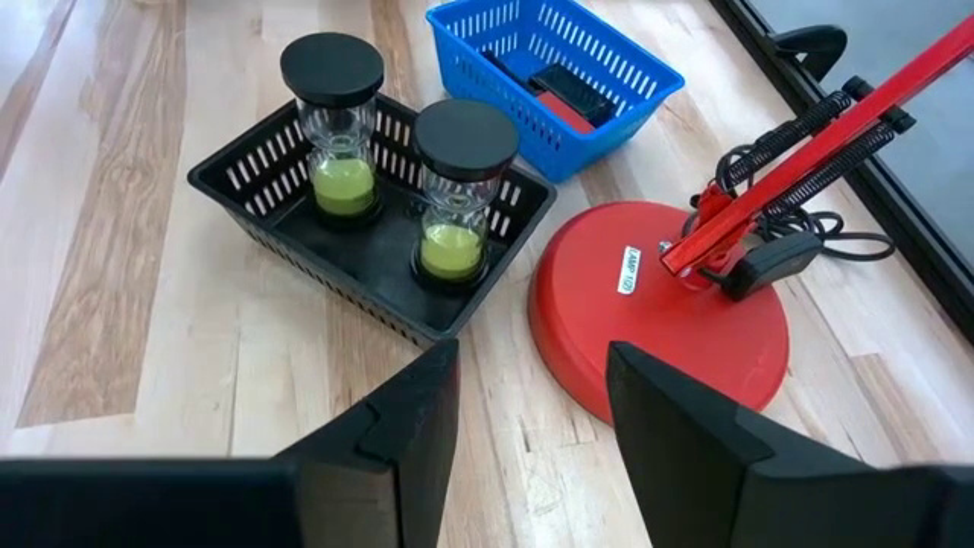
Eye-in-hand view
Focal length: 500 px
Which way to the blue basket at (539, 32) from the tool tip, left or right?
That's right.
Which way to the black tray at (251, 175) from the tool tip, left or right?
That's left.
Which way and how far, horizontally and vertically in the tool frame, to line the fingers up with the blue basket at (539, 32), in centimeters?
Go 3 centimeters right and 10 centimeters up.
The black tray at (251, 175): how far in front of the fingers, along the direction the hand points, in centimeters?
17 centimeters more.
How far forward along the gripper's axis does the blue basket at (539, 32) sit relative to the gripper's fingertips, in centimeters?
35 centimeters forward.
